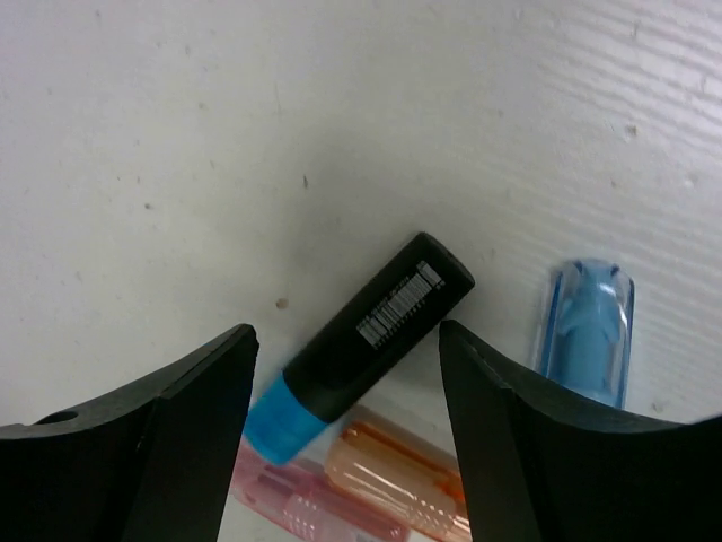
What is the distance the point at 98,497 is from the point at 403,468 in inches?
4.47

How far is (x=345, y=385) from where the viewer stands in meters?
0.150

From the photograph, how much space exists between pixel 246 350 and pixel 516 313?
8.5cm

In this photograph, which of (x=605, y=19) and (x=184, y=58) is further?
(x=184, y=58)

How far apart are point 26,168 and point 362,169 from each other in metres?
0.158

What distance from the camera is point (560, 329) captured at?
12.8 centimetres

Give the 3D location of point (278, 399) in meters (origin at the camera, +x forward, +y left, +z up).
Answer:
(0.156, 0.030, -0.044)

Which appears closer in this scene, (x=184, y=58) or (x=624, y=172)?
(x=624, y=172)

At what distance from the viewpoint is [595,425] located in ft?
0.206

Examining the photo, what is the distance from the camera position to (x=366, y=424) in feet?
0.543

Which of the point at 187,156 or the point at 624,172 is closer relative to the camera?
the point at 624,172

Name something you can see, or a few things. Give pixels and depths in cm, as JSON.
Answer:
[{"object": "blue cap", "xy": [283, 422], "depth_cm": 15.4}, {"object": "orange highlighter", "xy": [401, 480], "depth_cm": 15.5}]

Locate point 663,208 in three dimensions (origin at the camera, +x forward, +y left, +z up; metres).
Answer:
(0.121, -0.083, 0.018)

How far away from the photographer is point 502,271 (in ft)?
0.458

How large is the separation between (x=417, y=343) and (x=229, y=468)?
2.66 inches

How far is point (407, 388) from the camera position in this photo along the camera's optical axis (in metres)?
0.159

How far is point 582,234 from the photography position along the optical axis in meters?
0.130

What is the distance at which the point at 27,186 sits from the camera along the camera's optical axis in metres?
0.199
